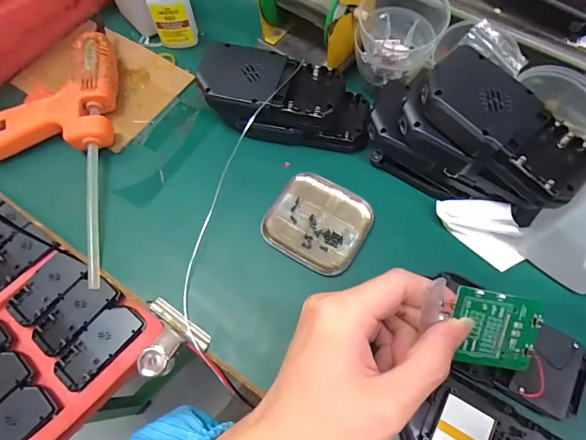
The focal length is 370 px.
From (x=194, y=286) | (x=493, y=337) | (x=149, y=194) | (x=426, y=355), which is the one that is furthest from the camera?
(x=149, y=194)

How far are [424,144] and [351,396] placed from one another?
0.564 feet

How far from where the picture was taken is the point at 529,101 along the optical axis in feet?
0.786

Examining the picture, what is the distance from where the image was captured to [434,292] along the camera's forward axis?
202 millimetres

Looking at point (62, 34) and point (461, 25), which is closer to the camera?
point (461, 25)

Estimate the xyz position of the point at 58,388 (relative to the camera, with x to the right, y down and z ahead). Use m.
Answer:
(-0.301, 0.217, 0.477)

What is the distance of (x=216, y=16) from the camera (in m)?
0.387

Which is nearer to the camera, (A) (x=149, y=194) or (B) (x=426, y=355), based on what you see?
(B) (x=426, y=355)

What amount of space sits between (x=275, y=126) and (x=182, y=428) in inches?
8.65

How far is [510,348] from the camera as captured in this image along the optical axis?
21.4cm

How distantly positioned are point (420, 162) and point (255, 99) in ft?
0.436

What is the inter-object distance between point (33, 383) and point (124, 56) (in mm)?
431

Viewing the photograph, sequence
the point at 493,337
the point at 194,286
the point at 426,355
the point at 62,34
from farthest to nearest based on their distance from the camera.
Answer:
the point at 62,34
the point at 194,286
the point at 493,337
the point at 426,355

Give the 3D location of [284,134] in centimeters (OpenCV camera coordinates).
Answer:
(-0.7, -6.9, 29.8)

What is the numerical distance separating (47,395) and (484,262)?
0.527 metres

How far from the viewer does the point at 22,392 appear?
469mm

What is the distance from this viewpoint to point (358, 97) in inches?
12.62

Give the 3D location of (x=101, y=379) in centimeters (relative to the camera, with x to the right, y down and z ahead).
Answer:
(-24.6, 20.6, 47.9)

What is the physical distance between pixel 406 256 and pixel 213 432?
0.183 m

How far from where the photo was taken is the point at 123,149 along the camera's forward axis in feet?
1.041

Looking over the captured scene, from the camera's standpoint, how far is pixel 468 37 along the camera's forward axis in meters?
0.294

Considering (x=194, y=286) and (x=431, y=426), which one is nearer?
(x=431, y=426)

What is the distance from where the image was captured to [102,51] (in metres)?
0.322
